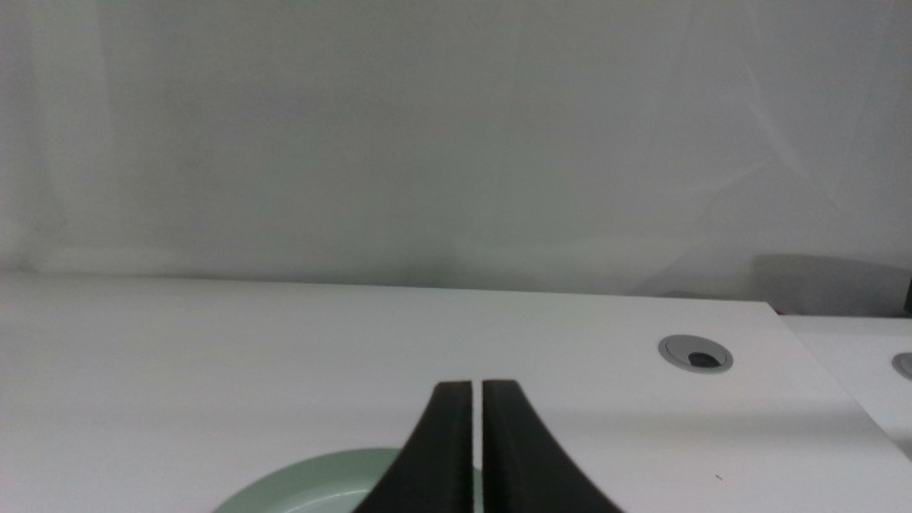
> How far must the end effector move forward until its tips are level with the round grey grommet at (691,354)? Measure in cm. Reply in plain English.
The fingertips would draw level with the round grey grommet at (691,354) after a forward move of 36.4 cm.
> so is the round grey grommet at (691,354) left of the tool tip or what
no
